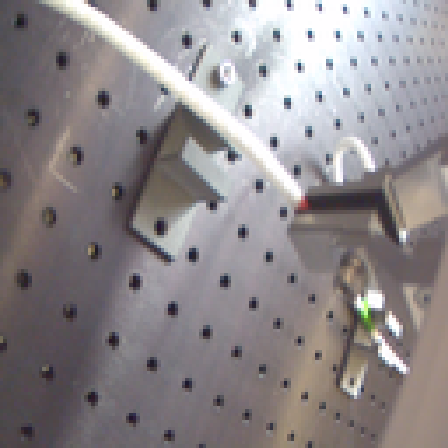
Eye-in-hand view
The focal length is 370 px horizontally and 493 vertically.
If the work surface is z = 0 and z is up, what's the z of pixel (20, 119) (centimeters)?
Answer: ~0.0 centimetres.
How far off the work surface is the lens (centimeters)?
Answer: ~17.3 centimetres.
